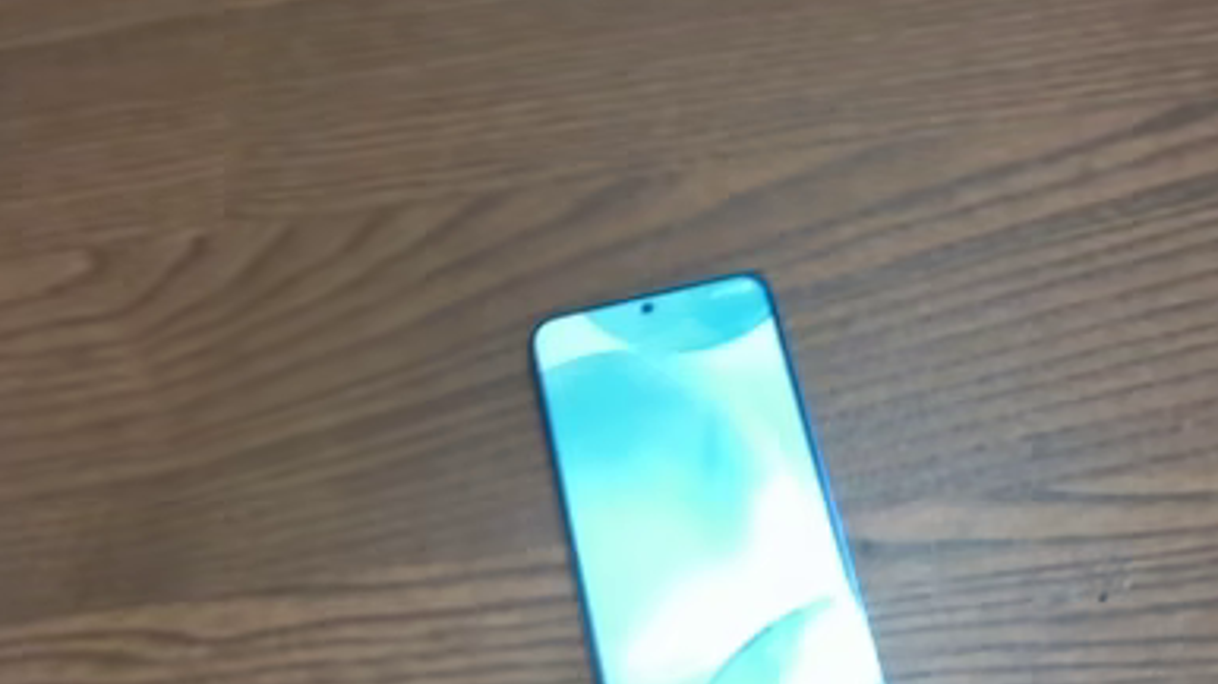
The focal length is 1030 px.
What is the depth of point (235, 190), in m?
0.34
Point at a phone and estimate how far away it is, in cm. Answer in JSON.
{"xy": [736, 663], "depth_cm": 28.1}
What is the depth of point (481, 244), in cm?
33.1
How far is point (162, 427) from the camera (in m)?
0.32
